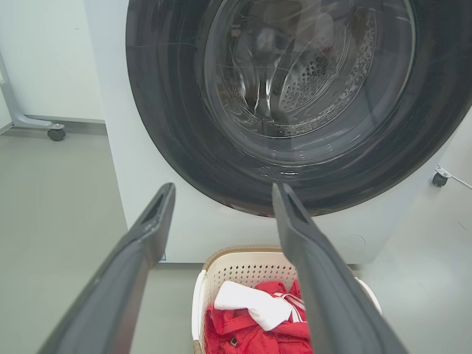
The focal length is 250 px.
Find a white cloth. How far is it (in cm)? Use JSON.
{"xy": [272, 310], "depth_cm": 43.9}
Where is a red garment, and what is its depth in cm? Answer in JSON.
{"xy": [236, 337], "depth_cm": 44.6}
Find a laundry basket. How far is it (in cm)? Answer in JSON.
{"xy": [247, 266], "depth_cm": 52.3}
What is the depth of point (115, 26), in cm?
31.5
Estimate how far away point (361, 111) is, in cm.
41.2
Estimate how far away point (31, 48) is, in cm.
87.1
